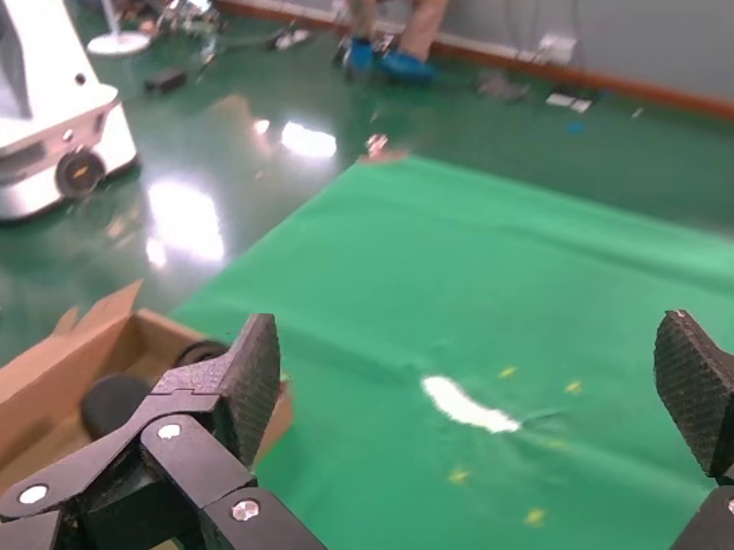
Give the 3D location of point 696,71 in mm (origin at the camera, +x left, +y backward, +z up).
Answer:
(-1593, -2699, 987)

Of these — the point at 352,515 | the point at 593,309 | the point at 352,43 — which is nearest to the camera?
the point at 352,515

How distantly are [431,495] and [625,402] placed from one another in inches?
8.11

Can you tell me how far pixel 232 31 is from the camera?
392.0 centimetres

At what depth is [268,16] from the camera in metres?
4.137

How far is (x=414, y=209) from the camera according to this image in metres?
0.772

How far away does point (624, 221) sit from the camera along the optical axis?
2.440 ft

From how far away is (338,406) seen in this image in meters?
0.525

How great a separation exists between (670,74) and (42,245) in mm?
2827

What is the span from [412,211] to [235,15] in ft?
12.873

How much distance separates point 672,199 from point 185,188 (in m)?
1.919

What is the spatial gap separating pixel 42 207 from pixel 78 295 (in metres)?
0.569

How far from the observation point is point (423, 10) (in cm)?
304.9

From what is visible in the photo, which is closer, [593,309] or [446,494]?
[446,494]

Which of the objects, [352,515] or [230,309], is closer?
[352,515]

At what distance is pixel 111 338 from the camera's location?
1.767 feet

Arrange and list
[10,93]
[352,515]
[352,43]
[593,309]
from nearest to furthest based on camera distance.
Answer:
[352,515]
[593,309]
[10,93]
[352,43]

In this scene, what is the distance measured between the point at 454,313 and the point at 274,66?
10.189 feet

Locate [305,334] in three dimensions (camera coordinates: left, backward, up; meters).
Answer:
(0.060, -0.595, -0.060)

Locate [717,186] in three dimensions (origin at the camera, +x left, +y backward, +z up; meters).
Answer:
(-1.433, -2.264, 0.367)

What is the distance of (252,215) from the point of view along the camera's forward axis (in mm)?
2257

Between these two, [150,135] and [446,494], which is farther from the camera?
[150,135]

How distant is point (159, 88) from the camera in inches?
125.13
